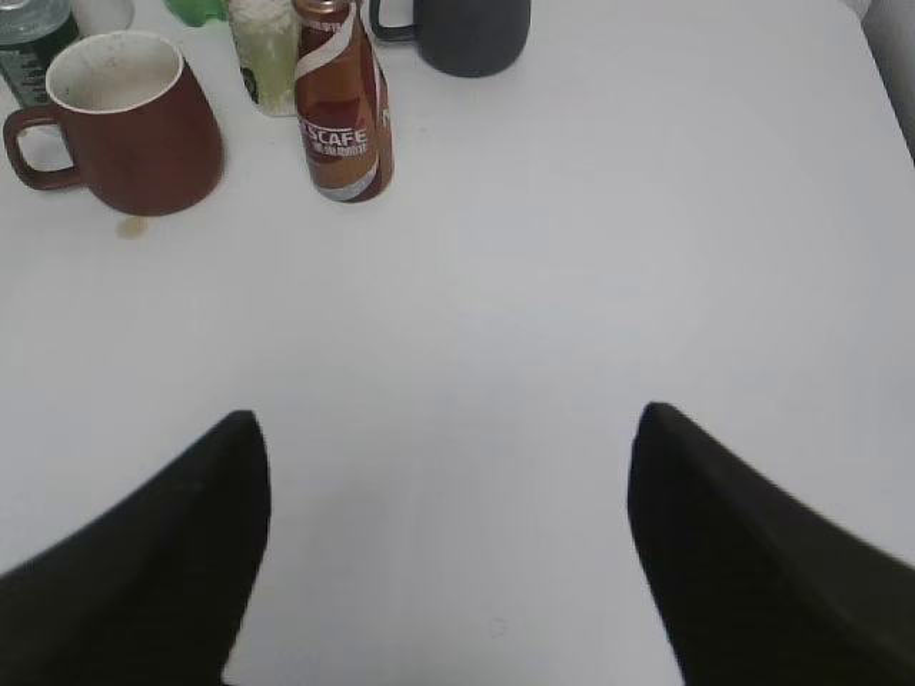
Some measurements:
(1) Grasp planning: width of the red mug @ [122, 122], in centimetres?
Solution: Close to 12.7 cm.
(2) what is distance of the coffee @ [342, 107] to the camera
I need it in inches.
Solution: The camera is 15.8 in from the coffee @ [342, 107].
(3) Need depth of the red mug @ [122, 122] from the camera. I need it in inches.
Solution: The red mug @ [122, 122] sits about 15.4 in away.
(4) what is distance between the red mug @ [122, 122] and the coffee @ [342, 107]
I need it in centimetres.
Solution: My estimate is 12.1 cm.
